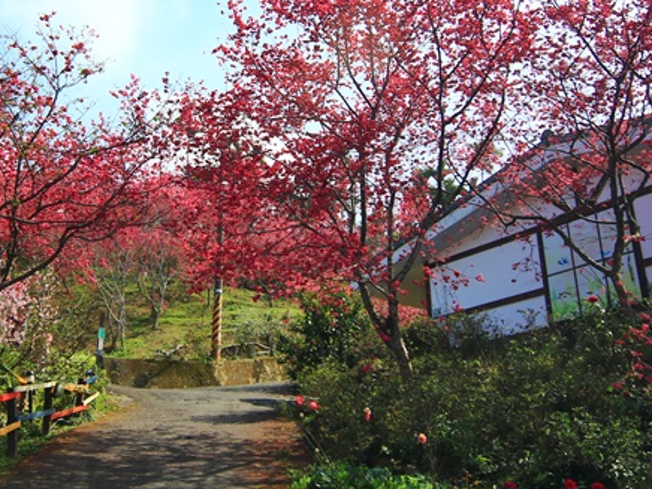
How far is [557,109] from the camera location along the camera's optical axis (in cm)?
1261

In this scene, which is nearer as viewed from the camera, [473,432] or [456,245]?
[473,432]

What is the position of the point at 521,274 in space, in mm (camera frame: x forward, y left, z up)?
(18422, -4178, -591)

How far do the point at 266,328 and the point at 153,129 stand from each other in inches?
646

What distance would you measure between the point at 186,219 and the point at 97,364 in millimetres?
9008

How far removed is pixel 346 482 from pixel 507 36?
650 cm

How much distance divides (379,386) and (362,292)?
4.56ft

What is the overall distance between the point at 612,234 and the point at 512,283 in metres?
2.95

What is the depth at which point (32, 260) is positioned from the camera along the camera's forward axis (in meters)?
13.5

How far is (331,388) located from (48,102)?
20.2 ft

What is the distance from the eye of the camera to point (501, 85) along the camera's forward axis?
11.8 meters

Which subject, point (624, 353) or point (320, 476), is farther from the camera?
point (624, 353)

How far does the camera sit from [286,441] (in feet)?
39.8

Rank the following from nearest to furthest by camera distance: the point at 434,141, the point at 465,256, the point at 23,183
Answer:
the point at 23,183 → the point at 434,141 → the point at 465,256

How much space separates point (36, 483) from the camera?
29.8ft

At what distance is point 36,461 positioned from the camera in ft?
33.6

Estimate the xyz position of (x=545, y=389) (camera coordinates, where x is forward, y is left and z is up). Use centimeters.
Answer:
(945, -236, -156)

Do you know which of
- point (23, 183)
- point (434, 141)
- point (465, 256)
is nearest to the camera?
point (23, 183)

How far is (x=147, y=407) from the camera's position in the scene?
51.2 ft

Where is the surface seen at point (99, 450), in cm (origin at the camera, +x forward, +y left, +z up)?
(1114, 317, -285)

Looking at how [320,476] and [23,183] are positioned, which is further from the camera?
[23,183]

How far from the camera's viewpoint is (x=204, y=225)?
1269cm

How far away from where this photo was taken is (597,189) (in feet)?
44.5
